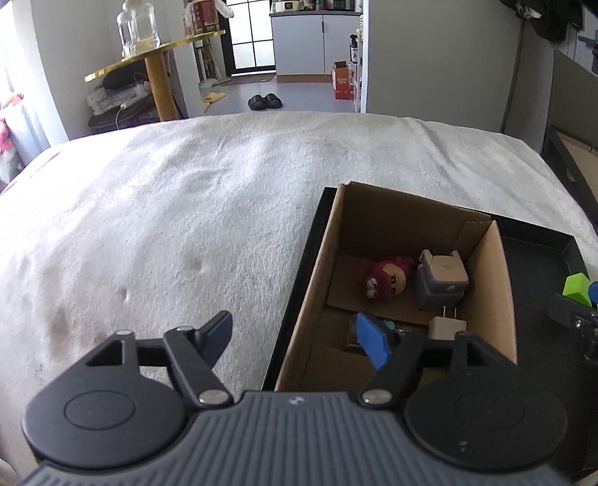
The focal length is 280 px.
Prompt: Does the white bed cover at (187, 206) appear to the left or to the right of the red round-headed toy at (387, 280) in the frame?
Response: left

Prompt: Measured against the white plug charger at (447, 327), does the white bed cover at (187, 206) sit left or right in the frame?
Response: left

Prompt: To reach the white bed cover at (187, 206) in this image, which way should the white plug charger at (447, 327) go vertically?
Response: up

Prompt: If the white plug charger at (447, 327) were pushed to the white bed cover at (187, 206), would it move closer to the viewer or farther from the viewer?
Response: farther

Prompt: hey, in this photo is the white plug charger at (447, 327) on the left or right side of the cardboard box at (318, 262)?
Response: right

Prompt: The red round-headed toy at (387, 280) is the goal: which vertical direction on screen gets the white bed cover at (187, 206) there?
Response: down

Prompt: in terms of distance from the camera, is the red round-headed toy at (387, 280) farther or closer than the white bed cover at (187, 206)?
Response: closer

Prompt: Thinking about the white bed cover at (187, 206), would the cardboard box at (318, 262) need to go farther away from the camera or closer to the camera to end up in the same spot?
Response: farther

